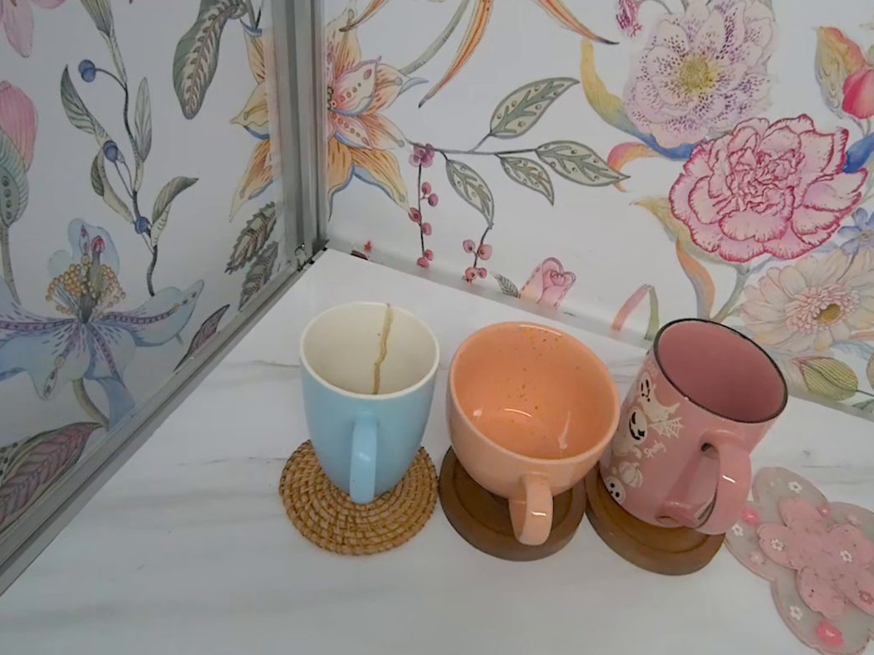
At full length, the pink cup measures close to 5.4 in.
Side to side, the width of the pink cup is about 3.2 in.
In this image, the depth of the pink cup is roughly 12.9 in.
